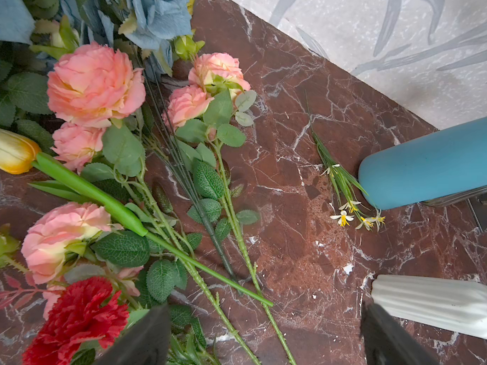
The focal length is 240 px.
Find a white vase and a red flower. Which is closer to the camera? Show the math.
White vase: pixel (462, 306), depth ≈ 28.3 cm
Red flower: pixel (82, 321), depth ≈ 16.2 cm
Comparison: 16.2 < 28.3
Closer: red flower
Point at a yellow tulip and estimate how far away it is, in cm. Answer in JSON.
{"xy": [9, 150], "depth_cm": 20.6}
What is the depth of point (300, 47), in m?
0.456
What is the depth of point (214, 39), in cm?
37.4
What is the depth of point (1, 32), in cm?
17.8
